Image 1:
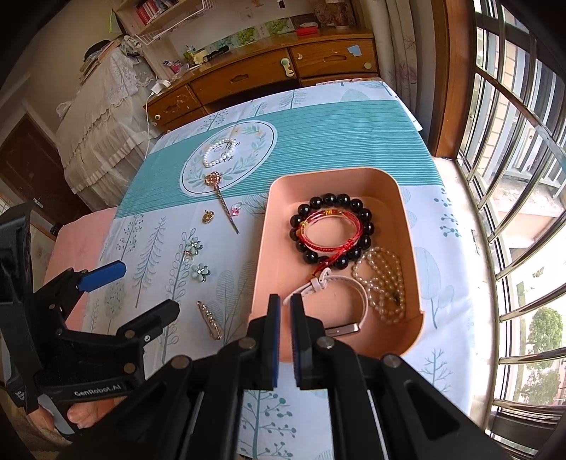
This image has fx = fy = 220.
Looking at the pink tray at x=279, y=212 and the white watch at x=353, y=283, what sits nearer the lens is the white watch.
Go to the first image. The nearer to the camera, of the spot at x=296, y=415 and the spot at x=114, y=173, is the spot at x=296, y=415.
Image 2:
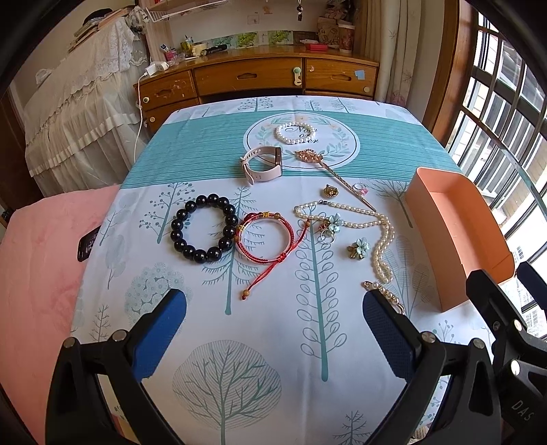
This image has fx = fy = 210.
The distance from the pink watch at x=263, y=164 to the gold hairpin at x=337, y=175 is 10.7 cm.
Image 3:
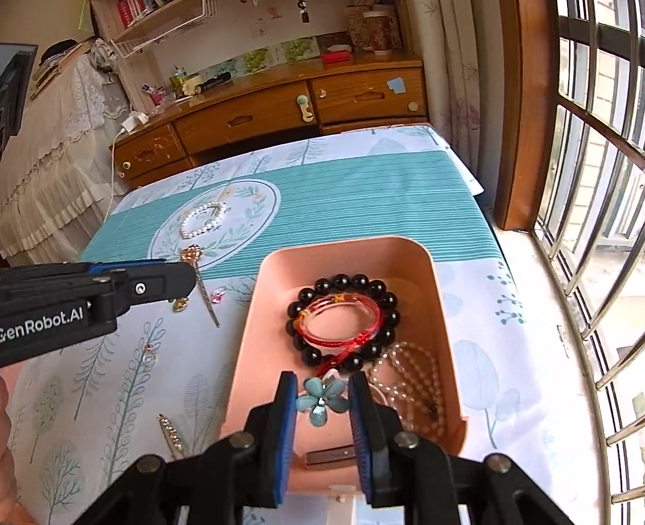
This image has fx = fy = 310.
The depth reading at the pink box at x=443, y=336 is 17.3 cm.
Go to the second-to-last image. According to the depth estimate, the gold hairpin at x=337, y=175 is 27.0 cm from the camera.
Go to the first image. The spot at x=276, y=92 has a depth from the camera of 79.5 cm.
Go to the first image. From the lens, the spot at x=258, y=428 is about 15.3 cm away.
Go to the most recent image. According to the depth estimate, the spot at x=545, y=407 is 15.1 cm from the camera.
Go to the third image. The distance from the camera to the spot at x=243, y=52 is 118.4 cm.
